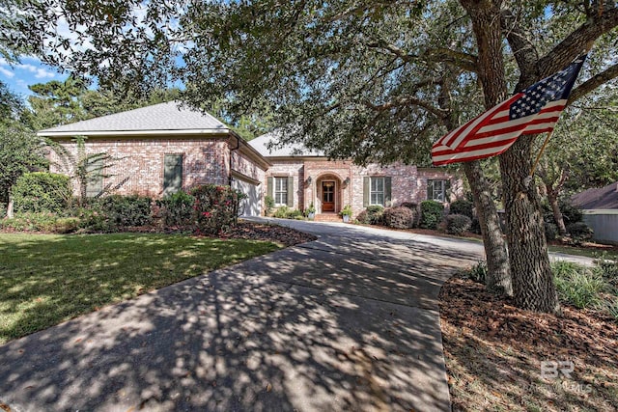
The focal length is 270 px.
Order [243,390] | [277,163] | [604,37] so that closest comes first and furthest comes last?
[243,390] < [604,37] < [277,163]

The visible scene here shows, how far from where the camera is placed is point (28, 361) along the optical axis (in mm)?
2082

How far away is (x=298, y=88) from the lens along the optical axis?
6.02 meters

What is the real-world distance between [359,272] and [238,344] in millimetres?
2941

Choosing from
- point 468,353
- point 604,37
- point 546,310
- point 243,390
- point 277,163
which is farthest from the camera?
point 277,163

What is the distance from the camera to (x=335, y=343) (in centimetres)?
255

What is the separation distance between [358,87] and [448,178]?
12228mm

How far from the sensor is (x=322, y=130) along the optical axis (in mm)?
7188

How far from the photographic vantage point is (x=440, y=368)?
2.24 meters

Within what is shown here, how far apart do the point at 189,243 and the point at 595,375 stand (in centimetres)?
697

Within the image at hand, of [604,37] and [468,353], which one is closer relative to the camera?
[468,353]

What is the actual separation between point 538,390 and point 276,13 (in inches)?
187

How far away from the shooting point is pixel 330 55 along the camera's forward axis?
4.80 meters

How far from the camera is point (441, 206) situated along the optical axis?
15156 mm

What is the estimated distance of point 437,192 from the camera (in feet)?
54.1

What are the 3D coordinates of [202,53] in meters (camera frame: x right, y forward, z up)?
(-1.83, 4.64, 2.62)

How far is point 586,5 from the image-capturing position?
301cm

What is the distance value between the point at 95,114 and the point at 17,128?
16.2 m

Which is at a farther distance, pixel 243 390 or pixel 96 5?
pixel 96 5

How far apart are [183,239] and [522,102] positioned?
7.43 metres

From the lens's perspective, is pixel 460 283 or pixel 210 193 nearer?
pixel 460 283

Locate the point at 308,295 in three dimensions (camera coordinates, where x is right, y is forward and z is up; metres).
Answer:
(-0.01, 3.67, -1.22)

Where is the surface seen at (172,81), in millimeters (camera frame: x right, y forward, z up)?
(-2555, 5059, 2329)
